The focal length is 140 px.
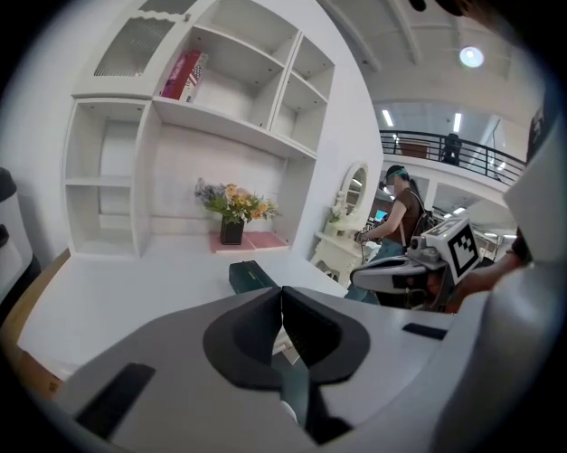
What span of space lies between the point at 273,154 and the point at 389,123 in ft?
16.510

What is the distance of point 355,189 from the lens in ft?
4.974

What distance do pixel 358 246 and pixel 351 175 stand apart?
0.712 meters

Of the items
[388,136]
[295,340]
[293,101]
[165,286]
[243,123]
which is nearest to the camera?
[295,340]

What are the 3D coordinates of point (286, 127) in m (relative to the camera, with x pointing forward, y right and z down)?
(0.721, 0.018, -0.600)

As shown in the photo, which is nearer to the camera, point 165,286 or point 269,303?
point 269,303

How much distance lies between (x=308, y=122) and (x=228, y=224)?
27.39 inches

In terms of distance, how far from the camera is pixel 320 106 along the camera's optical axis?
1.901 feet

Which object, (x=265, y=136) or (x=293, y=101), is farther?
(x=293, y=101)

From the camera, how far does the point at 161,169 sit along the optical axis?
0.455 meters

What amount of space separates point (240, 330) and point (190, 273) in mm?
440

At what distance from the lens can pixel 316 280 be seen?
1.782ft

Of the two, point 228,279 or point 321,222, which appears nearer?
point 228,279

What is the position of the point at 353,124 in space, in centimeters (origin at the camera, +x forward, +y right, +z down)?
(110.2, 70.9, -103.5)

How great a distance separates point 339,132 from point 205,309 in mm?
1410

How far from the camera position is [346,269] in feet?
3.388

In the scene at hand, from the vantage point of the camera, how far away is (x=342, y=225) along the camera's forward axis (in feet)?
4.126

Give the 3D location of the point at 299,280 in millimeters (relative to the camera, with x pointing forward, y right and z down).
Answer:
(519, 65, 216)

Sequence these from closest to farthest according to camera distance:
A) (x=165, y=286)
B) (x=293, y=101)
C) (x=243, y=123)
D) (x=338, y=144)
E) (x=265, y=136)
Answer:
(x=165, y=286)
(x=243, y=123)
(x=265, y=136)
(x=293, y=101)
(x=338, y=144)

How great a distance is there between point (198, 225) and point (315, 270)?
62.2cm

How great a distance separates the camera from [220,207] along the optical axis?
1.883ft

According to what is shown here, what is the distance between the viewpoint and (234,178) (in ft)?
2.221

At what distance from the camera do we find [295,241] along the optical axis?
2.513 ft
